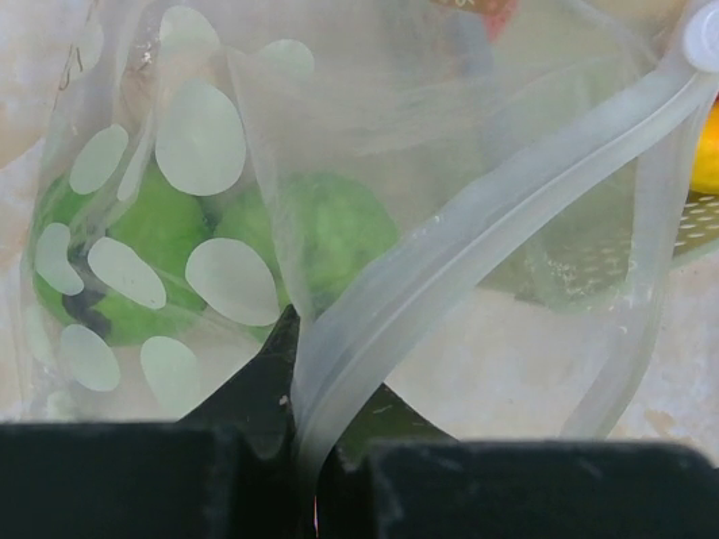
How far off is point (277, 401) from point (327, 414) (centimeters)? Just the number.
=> 0.9
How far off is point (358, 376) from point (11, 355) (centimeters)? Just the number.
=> 23.2
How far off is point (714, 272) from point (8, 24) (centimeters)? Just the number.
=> 46.7
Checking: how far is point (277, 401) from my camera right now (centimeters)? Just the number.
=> 8.7
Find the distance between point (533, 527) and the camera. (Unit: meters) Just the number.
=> 0.032
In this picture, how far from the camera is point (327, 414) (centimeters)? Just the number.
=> 8.4
